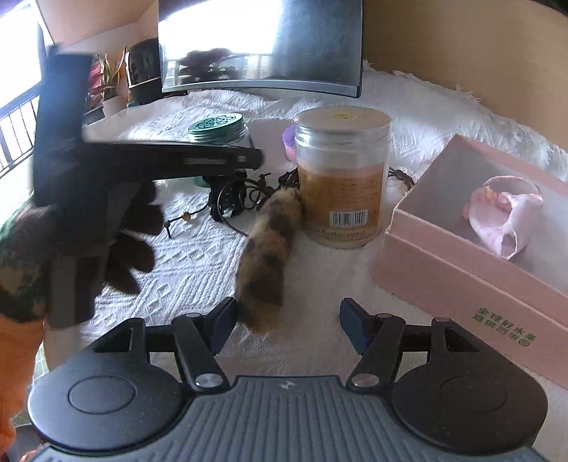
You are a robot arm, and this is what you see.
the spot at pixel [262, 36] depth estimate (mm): 358
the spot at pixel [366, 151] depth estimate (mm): 168
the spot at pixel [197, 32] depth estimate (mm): 467
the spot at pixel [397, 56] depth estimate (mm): 342
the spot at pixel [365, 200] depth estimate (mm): 192
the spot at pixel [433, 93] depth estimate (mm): 296
